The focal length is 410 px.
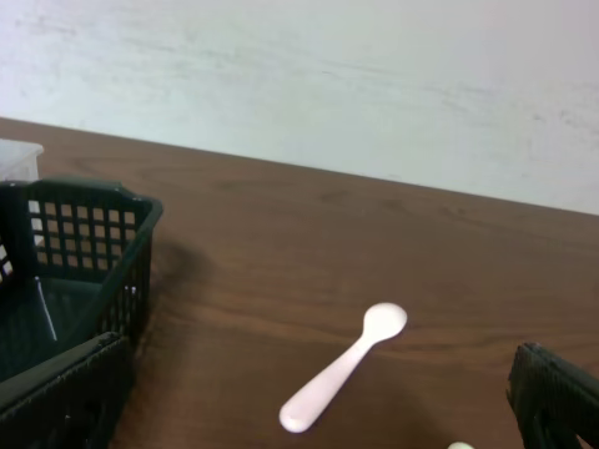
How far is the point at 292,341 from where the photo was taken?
12.80 inches

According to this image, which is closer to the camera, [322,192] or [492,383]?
[492,383]

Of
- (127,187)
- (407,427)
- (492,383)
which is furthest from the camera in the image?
(127,187)

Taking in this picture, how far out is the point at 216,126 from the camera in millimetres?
591

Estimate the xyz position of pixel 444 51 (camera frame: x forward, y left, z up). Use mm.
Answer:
(504, -186, 220)

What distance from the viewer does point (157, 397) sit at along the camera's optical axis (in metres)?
0.271

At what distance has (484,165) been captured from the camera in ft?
1.907

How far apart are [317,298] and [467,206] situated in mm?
319

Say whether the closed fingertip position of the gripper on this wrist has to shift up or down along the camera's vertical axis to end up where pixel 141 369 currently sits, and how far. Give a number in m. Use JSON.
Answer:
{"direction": "down", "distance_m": 0.067}

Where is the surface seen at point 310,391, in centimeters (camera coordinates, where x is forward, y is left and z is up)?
(28.6, -0.8, -11.8)

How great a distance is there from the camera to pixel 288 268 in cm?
40.4

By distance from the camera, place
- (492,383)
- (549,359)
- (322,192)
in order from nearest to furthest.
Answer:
1. (549,359)
2. (492,383)
3. (322,192)

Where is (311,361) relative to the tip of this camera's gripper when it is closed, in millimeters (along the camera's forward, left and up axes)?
(215, -5, -70)

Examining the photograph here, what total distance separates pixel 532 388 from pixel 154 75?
59.3cm

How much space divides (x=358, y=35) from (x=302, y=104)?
11.4cm

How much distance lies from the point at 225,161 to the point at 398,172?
258 mm

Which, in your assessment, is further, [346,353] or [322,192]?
[322,192]

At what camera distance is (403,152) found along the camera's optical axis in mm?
582

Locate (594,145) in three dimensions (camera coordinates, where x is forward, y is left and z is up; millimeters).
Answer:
(550, -419, 112)

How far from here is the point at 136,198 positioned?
307 mm

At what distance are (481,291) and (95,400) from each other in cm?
39.7

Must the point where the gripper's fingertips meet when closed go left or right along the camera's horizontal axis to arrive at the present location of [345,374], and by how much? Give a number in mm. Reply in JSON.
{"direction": "right", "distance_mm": 30}

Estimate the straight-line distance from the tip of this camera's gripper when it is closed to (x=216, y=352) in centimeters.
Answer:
23.1

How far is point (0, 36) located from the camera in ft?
1.878

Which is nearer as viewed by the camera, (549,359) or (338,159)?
(549,359)

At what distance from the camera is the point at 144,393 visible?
0.273 metres

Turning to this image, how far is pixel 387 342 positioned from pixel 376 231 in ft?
0.572
